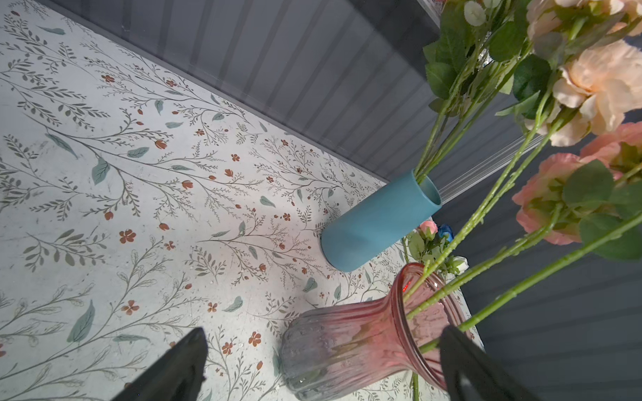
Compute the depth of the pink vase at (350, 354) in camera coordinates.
0.241 m

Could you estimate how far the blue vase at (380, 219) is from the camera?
0.373 m

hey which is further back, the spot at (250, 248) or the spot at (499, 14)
The spot at (250, 248)

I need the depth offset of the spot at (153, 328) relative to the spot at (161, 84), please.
-0.179 m

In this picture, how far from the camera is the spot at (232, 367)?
0.282 m

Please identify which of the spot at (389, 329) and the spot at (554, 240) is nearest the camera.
The spot at (389, 329)

